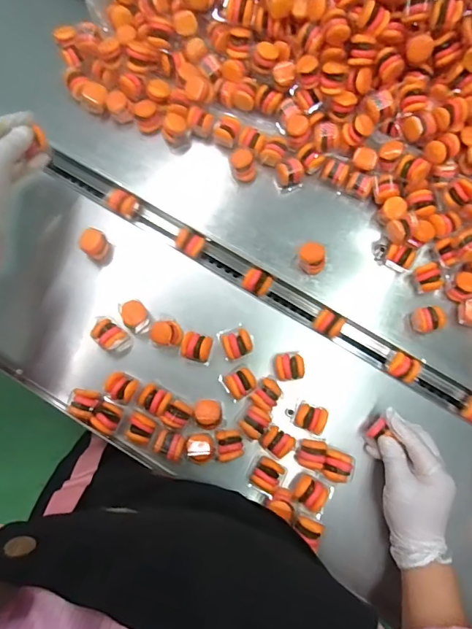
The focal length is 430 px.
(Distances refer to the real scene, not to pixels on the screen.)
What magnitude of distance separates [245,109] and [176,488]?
1.531ft

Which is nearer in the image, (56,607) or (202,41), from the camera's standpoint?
(56,607)

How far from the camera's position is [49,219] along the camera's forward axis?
53.7 cm

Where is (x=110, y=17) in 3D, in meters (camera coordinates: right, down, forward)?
(-0.164, -0.389, 0.562)

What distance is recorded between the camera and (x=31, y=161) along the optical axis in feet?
1.565

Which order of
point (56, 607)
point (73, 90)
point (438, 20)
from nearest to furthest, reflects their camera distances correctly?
point (56, 607) → point (438, 20) → point (73, 90)

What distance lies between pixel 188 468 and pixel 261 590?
0.238 metres

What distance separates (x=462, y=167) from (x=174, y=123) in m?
0.357

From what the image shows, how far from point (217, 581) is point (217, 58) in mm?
586

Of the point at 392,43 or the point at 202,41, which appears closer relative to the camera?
the point at 392,43

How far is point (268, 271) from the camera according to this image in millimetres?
530

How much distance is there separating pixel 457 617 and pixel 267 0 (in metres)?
0.681

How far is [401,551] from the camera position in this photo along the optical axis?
422 millimetres

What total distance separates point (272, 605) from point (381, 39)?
57.0 centimetres

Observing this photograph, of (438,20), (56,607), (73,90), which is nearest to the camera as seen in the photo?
(56,607)

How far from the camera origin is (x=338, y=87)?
51.4 cm

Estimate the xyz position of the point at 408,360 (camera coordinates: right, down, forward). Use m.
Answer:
(0.204, 0.054, 0.510)

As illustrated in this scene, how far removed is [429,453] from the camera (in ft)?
1.414

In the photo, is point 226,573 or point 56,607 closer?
point 56,607

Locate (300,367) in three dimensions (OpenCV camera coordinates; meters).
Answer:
(0.073, 0.060, 0.487)

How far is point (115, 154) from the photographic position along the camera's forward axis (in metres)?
0.557

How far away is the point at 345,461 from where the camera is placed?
460mm

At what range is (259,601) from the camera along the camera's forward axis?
251 mm
